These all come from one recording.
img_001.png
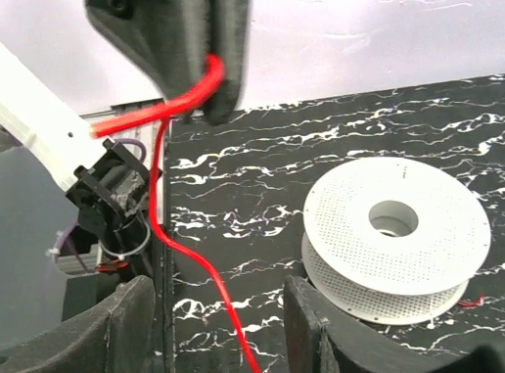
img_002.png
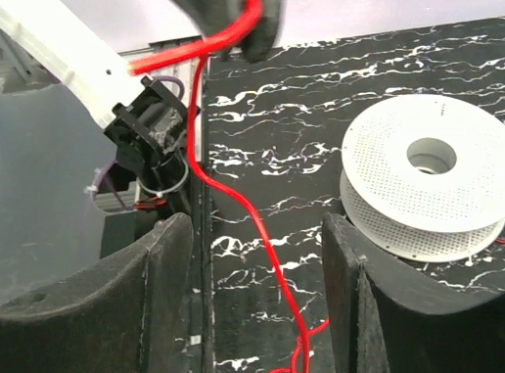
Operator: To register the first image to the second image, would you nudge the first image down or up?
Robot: up
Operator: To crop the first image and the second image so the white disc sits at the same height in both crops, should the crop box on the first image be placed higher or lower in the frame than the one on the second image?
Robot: lower
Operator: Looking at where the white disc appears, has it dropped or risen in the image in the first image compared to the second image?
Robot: dropped
